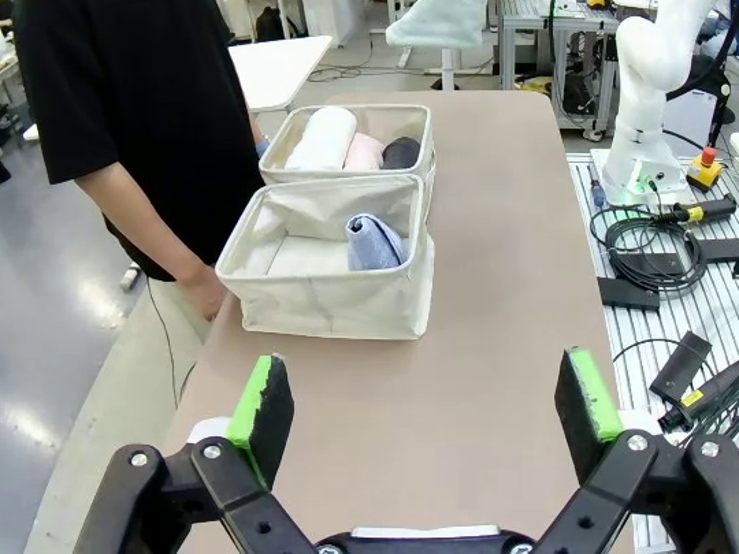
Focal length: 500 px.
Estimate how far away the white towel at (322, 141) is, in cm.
90.6
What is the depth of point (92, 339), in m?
1.830
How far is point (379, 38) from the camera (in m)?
4.395
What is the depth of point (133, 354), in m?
1.761
